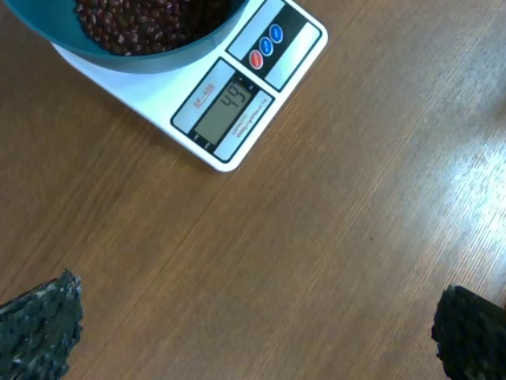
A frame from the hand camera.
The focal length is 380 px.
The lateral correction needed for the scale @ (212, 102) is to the left.
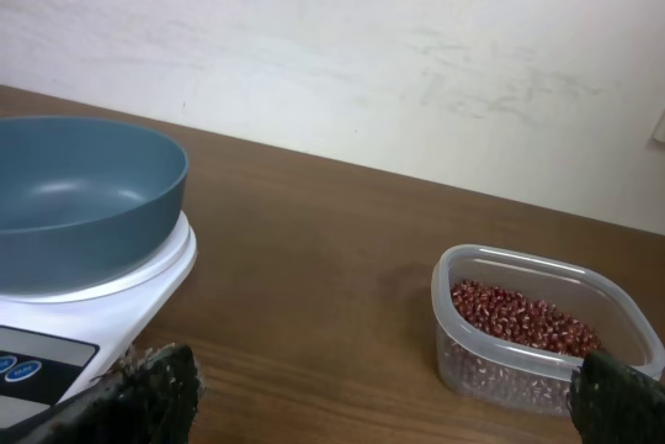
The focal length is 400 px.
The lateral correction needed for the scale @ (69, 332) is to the left.
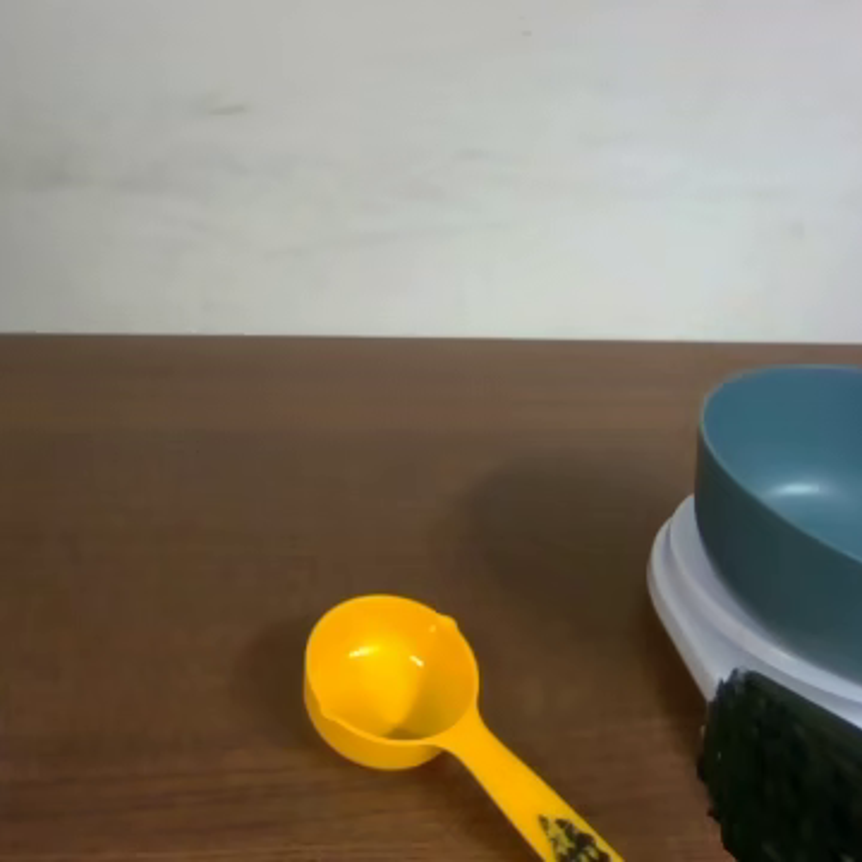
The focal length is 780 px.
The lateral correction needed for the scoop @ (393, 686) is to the right.
